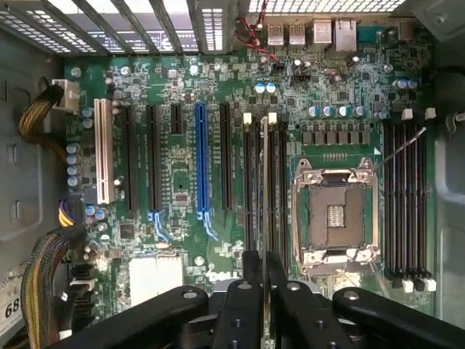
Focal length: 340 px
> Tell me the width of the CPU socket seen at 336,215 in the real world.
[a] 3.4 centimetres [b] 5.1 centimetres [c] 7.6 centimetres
c
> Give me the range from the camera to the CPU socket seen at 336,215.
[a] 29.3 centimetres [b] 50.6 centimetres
a
